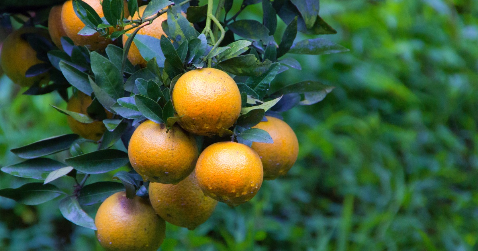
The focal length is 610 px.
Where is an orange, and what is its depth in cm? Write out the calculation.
Pixel: (162, 152)
Opposite edges: (129, 141), (195, 163)
Span in pixels = √((195 - 129)² + (163 - 141)²) = 70 px
Physical span ≈ 6.2 cm
Depth = focal length · physical span / span in pixels = 610 · 6.2 / 70 = 54.0 cm
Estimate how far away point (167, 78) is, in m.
0.555
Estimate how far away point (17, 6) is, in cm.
73.2
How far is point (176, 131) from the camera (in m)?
0.550
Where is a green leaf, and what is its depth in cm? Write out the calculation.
Pixel: (45, 146)
Opposite edges: (15, 154), (79, 136)
Span in pixels = √((79 - 15)² + (154 - 136)²) = 66 px
Physical span ≈ 7.3 cm
Depth = focal length · physical span / span in pixels = 610 · 7.3 / 66 = 67.5 cm
